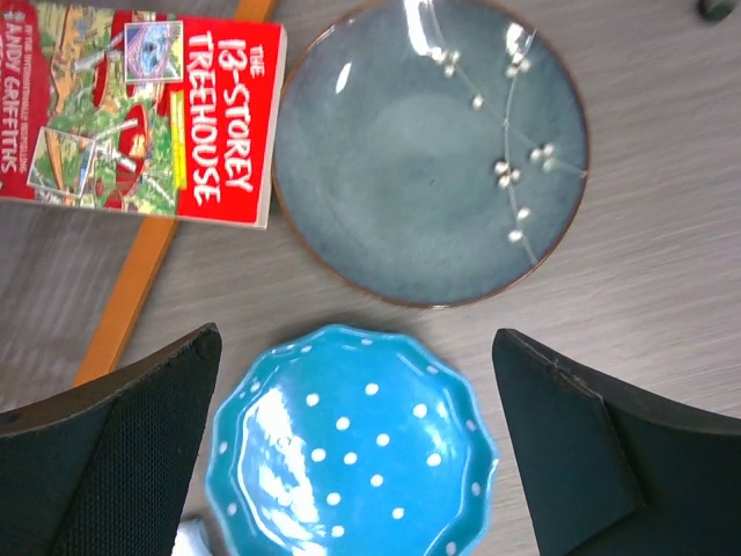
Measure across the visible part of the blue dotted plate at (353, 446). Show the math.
True span ≈ 18.7 cm
Edges: (213, 440), (491, 440)
Span in pixels = 491 - 213 = 278 px
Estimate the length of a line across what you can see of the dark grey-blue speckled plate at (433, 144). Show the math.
True span ≈ 20.8 cm
Edges: (274, 152), (587, 152)
Span in pixels = 587 - 274 = 313 px
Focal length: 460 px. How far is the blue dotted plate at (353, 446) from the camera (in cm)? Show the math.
Depth = focal length * true span / span in pixels = 460 * 18.7 / 278 = 30.9 cm
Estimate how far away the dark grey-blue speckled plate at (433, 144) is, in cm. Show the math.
Depth = focal length * true span / span in pixels = 460 * 20.8 / 313 = 30.6 cm
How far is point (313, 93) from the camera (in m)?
0.308
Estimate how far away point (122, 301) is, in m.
0.306
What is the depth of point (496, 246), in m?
0.312
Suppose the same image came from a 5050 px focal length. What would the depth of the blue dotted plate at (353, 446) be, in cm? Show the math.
Depth = focal length * true span / span in pixels = 5050 * 18.7 / 278 = 339.7 cm
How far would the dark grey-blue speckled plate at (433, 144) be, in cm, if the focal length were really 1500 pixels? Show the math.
Depth = focal length * true span / span in pixels = 1500 * 20.8 / 313 = 99.7 cm
